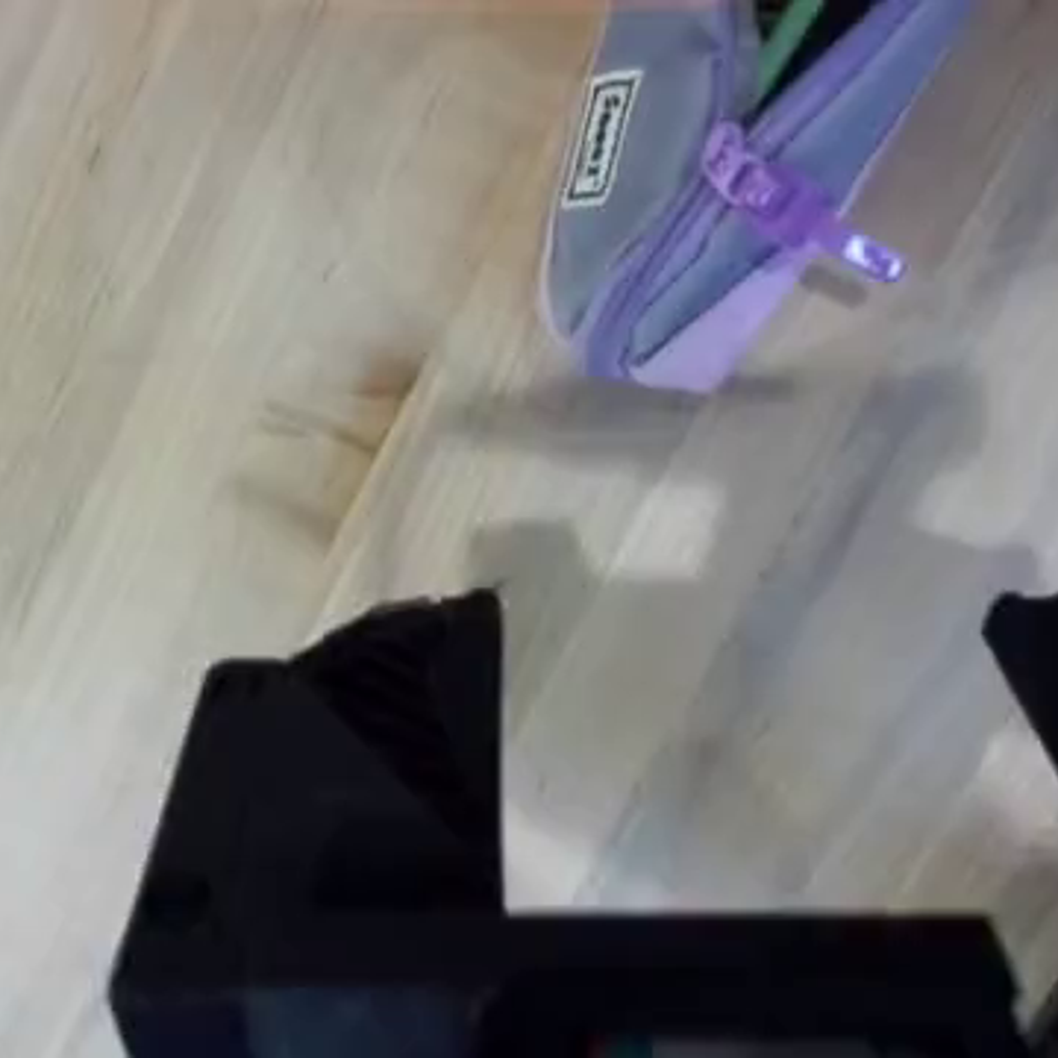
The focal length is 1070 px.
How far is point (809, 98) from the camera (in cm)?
26.0
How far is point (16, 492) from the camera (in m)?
0.404
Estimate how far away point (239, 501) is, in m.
0.391
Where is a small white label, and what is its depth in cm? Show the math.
Location: (612, 89)
Edge pixels: (583, 206), (618, 72)
Span in the image = √((618 − 583)² + (206 − 72)²) = 138 px
True span ≈ 3.9 cm
Distance from the camera = focal length × true span ÷ span in the image = 1070 × 3.9 ÷ 138 = 30.2 cm
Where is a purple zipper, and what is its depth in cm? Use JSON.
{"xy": [697, 210], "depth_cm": 27.4}
